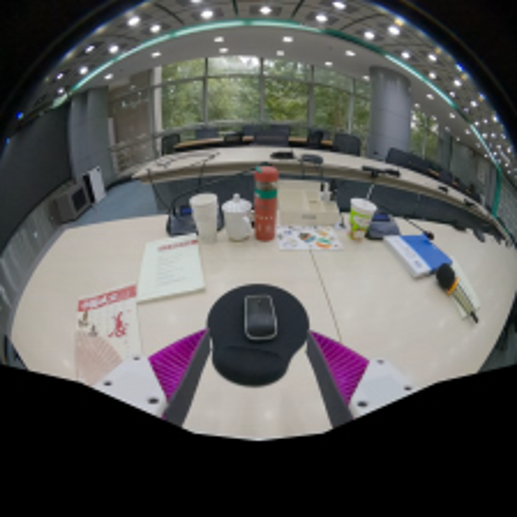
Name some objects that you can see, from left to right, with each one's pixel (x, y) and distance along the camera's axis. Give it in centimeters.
- white paper document: [169, 266]; 52.0 cm
- white paper cup: [201, 201]; 54.0 cm
- white paper cup: [206, 225]; 57.9 cm
- white paper cup: [206, 208]; 54.5 cm
- white lidded mug: [236, 211]; 56.2 cm
- black mouse pad: [236, 358]; 32.3 cm
- red thermos bottle: [266, 176]; 50.9 cm
- beige box: [301, 204]; 70.8 cm
- colorful sticker sheet: [319, 238]; 64.4 cm
- white paper cup: [361, 208]; 55.5 cm

